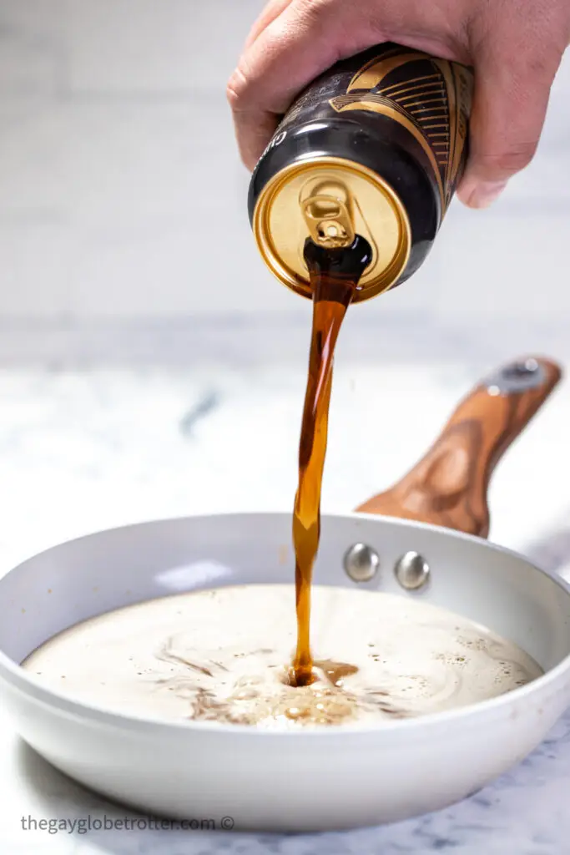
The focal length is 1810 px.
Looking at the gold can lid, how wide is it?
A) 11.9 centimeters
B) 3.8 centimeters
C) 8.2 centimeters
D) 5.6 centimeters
D
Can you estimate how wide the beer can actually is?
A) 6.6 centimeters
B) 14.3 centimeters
A
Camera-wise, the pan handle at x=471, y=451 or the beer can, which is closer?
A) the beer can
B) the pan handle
A
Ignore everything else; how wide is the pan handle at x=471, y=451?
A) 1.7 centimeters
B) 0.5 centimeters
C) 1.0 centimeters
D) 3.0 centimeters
D
